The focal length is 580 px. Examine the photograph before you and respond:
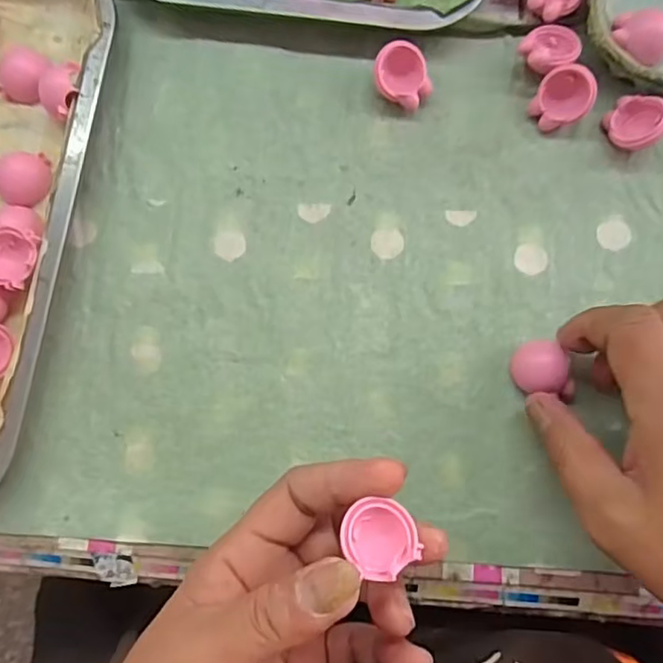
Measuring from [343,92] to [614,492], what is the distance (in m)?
0.241

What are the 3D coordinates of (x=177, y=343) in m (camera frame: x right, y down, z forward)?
(-0.080, 0.006, 0.302)

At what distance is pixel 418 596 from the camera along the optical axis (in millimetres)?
289

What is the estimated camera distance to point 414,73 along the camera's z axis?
308mm

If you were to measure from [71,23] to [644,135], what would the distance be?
1.037 ft

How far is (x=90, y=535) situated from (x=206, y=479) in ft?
0.206

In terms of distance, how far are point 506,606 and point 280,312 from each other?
187 mm

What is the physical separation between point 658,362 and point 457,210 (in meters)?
0.131

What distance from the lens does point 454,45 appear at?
1.068 feet

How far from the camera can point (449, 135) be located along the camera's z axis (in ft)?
1.046

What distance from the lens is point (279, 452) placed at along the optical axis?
29.3cm

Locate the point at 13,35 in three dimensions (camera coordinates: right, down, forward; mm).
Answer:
(-177, -165, 322)

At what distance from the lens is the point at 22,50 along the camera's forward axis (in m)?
0.315

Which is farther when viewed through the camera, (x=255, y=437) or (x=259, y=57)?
(x=259, y=57)

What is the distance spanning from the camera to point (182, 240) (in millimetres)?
309

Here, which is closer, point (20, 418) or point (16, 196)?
point (20, 418)

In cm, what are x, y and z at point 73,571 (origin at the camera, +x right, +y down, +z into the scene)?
(-13.0, 12.1, 29.2)

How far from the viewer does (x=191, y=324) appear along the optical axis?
30.3cm

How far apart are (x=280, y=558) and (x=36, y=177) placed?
233 mm

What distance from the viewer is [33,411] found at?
296mm
